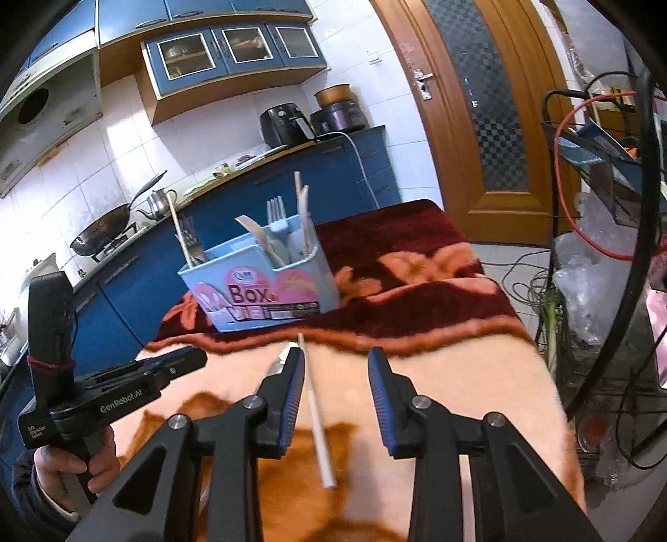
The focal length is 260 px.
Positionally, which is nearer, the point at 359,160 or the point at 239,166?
the point at 239,166

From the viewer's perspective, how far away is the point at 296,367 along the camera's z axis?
103mm

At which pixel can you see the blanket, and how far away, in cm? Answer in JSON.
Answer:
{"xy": [480, 400], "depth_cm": 14.7}

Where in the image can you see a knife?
[280, 360]

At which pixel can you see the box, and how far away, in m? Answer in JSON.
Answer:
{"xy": [259, 292], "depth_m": 0.292}

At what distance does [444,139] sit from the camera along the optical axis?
3.543 ft

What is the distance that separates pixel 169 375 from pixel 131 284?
2.367 ft

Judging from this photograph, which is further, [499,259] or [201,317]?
[499,259]

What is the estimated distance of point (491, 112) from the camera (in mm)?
841

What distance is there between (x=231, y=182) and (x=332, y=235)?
0.568 meters

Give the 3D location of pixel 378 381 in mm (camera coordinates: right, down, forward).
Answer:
(18, 36, 96)

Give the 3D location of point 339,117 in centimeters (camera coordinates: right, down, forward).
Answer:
(3.3, -98.0, 122.3)

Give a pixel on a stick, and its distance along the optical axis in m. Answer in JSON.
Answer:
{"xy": [319, 435], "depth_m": 0.165}

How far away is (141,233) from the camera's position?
0.622 m

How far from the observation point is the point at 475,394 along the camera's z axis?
15.3cm

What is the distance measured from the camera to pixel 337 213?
1.223 meters

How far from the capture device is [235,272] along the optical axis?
279 millimetres

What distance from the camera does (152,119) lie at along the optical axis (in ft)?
2.696

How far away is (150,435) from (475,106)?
1.551 metres

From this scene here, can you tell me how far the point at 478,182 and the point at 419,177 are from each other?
0.403 metres

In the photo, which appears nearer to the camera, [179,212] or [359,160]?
[179,212]
